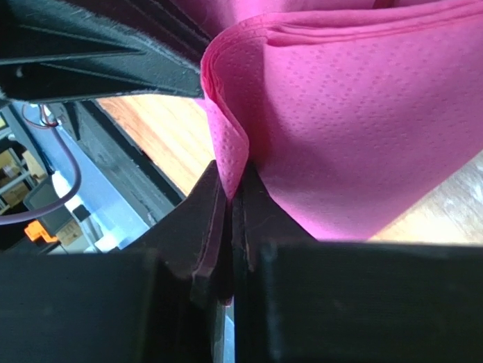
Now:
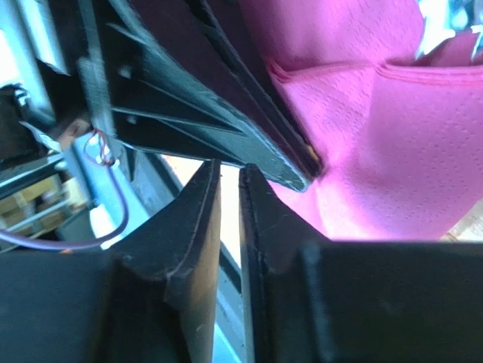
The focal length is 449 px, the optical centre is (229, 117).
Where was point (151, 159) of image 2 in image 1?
[94, 114]
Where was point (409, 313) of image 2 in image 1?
on the gripper
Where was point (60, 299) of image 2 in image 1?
on the gripper
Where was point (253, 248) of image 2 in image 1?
on the gripper
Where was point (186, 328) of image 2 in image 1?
on the gripper
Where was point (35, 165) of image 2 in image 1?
out of view
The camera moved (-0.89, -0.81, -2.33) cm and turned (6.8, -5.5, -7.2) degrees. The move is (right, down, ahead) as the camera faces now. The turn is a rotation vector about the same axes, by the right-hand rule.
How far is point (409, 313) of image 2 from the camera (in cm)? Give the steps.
In image 1: it moves with the camera, so can't triangulate
Estimated depth ≈ 3.1 cm
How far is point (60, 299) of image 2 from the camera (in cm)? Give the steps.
In image 1: it moves with the camera, so can't triangulate
Estimated depth ≈ 3.1 cm
